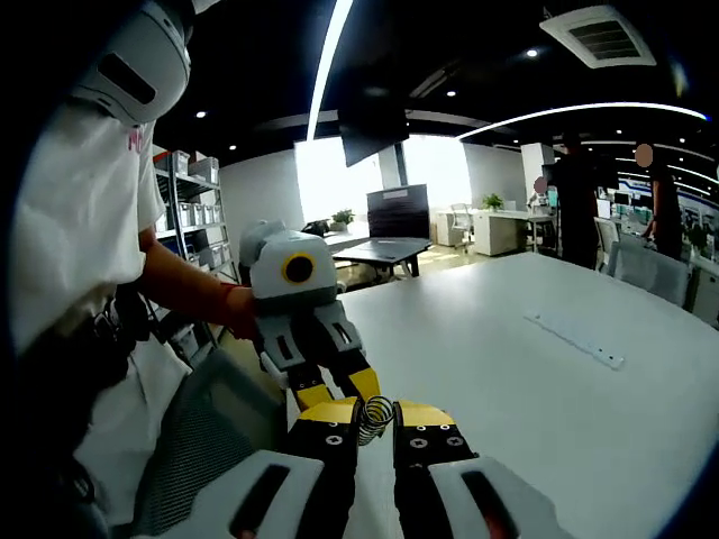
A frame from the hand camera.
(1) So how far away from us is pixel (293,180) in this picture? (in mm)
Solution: 3785
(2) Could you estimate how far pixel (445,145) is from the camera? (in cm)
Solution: 432.2
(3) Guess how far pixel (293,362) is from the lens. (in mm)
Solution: 160
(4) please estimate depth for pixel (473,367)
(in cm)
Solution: 38.8
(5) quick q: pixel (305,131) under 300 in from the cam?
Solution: Yep
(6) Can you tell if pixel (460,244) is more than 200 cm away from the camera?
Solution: Yep
